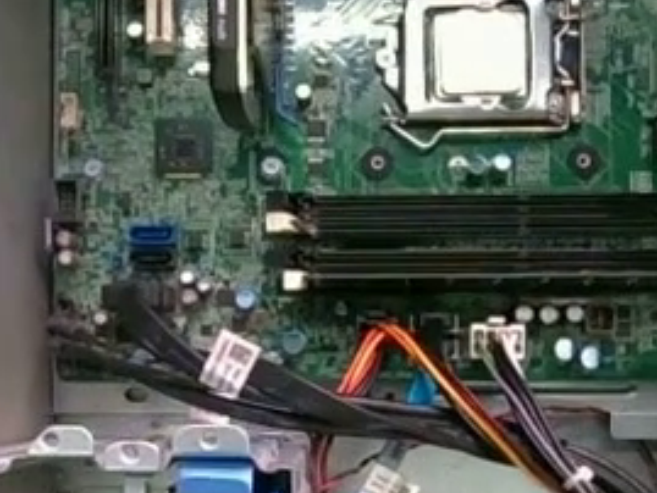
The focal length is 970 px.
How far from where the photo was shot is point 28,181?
0.330m

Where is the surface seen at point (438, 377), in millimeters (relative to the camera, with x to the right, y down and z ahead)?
(35, 41, 305)

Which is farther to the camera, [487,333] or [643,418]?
[643,418]

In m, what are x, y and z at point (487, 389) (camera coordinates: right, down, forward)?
(0.056, 0.051, 0.342)

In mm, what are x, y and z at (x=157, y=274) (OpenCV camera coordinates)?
(-63, 11, 355)

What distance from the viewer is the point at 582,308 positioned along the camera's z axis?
0.349m

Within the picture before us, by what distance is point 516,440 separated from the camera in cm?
29.6

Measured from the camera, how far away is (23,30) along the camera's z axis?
33.6 centimetres

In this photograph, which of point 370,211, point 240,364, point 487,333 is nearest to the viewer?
point 240,364

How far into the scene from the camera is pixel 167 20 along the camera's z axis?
35.7 centimetres

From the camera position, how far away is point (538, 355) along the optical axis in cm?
35.2

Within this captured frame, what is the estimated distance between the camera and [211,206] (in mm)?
360

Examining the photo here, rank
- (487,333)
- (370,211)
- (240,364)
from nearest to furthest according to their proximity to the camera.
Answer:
1. (240,364)
2. (487,333)
3. (370,211)

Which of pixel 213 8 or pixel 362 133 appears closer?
pixel 213 8

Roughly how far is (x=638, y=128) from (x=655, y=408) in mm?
103

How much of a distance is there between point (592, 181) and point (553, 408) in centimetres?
8.4

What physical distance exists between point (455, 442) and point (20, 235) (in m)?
0.156

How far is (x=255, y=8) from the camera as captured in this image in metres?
0.302

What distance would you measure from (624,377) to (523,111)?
10.3cm

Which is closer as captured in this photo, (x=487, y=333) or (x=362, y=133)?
(x=487, y=333)

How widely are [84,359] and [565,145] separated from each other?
0.620 feet

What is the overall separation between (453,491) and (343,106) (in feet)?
0.493

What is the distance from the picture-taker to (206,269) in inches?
14.01
